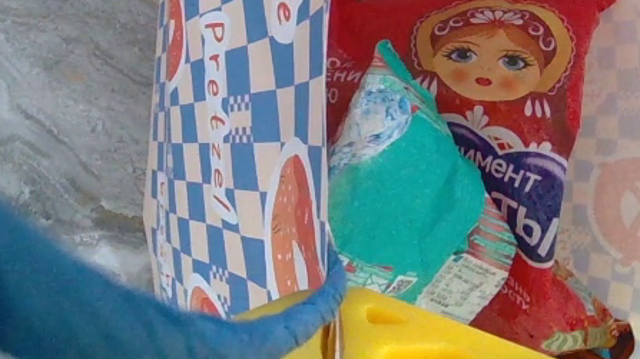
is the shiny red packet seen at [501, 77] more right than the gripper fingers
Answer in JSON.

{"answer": true}

